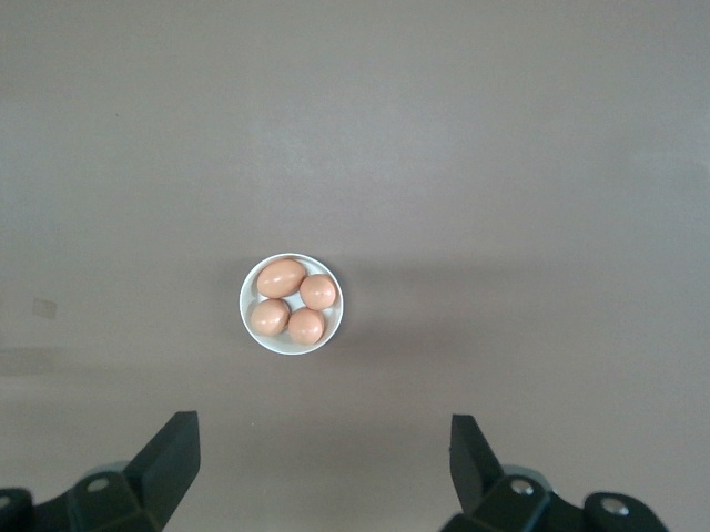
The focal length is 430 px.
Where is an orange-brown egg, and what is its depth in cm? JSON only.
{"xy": [270, 315], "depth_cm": 49.0}
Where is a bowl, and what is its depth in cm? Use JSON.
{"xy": [280, 344], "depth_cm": 50.1}
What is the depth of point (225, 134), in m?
0.509
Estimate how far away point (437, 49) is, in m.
0.492
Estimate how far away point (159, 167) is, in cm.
51.5
